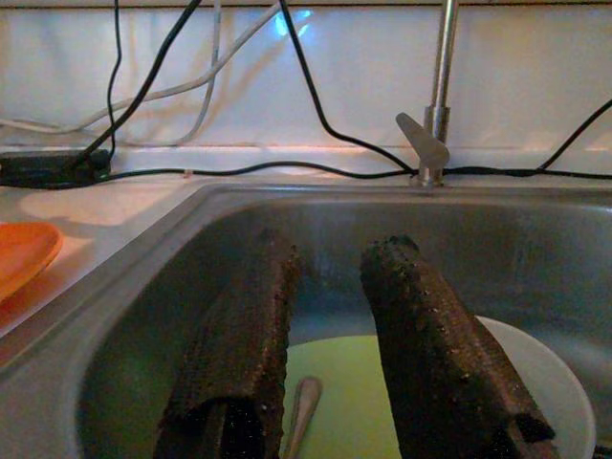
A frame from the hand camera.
Give me the direct distance from the round green plate seen at (x=338, y=410) to the point at (x=314, y=258).
0.173 m
Is the point at (x=255, y=183) out past 0.69 m from the camera?
no
Does the point at (x=28, y=148) appear deeper in the image than the point at (x=314, y=258)?
yes
